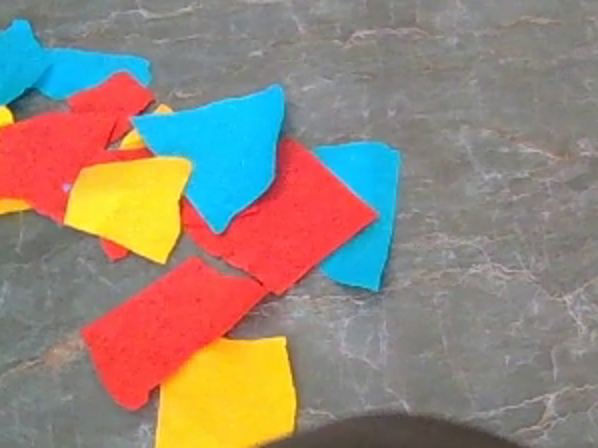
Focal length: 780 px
- At what distance from the camera does pixel (569, 155) appear?
[A] 70.8 cm [B] 49.2 cm [C] 34.2 cm
- [C]
- Depth to pixel (105, 417), please.
[A] 150.4 cm [B] 31.5 cm [C] 14.4 cm [D] 68.8 cm
- [B]
- Could you work out the distance between pixel (105, 423) and pixel (233, 351)?
[A] 3.2 cm [B] 5.5 cm [C] 9.5 cm
- [B]
- What is the distance between pixel (523, 191) and pixel (105, 417), measured point to point?
[A] 19.6 cm [B] 28.1 cm
- [A]
- Estimate the camera's range to pixel (187, 439).
[A] 30.2 cm [B] 62.0 cm
- [A]
- How far does pixel (187, 439) sit from pixel (361, 217)?
[A] 18.2 cm [B] 11.6 cm
- [B]
